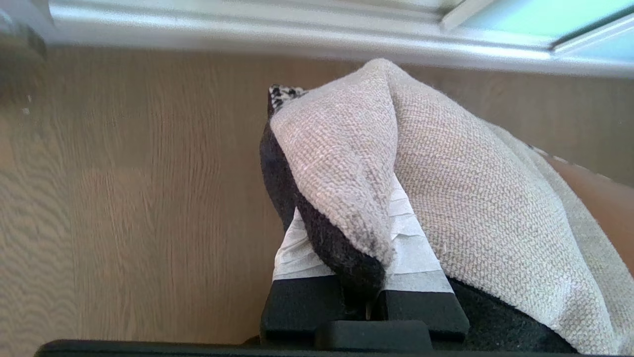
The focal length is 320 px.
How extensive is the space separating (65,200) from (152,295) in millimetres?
217

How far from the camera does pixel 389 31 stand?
0.643 meters

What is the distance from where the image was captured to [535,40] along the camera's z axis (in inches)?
28.87

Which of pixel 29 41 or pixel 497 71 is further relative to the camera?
pixel 497 71

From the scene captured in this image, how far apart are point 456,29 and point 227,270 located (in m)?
0.690

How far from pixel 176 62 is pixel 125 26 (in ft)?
0.308

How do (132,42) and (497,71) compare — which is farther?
(497,71)

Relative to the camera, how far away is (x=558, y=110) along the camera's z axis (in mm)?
872

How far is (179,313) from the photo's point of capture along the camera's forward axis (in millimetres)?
592

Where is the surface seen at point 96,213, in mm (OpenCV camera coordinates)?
(-379, 53, 547)

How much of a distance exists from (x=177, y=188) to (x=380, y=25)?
0.498 metres

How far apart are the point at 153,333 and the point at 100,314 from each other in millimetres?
95

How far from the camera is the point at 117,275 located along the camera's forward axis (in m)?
0.560

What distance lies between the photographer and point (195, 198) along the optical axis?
0.598 m

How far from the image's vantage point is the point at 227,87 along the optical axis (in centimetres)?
60.9

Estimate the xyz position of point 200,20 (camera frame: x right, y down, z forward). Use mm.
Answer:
(-190, -263, 520)

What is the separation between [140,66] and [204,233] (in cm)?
31.3

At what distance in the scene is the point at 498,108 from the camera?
801 mm

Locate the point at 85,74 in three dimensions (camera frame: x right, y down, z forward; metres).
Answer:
(-0.380, -0.176, 0.523)

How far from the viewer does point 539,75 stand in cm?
84.6
